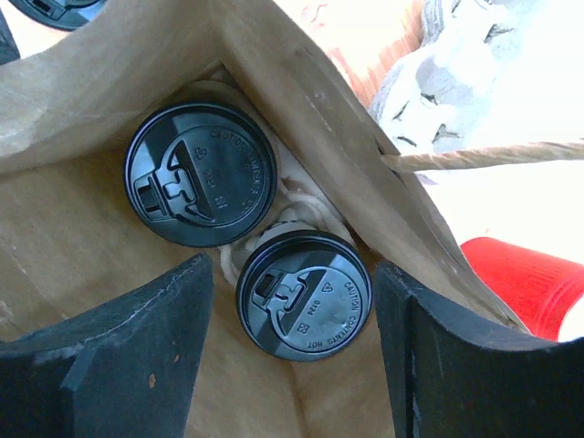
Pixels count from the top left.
[request] How far should the jaws open to grab the black plastic lid at pixel (200,166)? No need to be exact.
[reply] 8 centimetres
[request] Report the depth value at the black plastic lid at pixel (200,166). No need to be exact.
[reply] 22 centimetres
